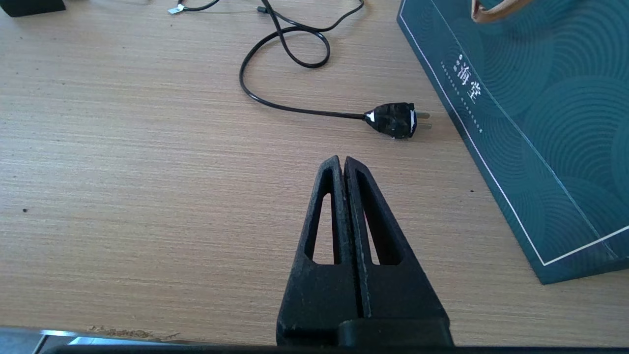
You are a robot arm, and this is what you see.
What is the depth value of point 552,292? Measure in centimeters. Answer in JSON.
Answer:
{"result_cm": 21.7}
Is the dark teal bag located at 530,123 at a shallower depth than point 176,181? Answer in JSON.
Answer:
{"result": true}
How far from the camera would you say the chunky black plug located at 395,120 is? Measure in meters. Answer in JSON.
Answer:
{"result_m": 0.266}
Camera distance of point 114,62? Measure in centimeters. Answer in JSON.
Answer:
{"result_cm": 32.1}
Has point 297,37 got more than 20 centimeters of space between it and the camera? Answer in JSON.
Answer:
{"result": true}
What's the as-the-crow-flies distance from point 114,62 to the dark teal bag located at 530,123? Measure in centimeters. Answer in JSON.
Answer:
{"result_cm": 37.6}
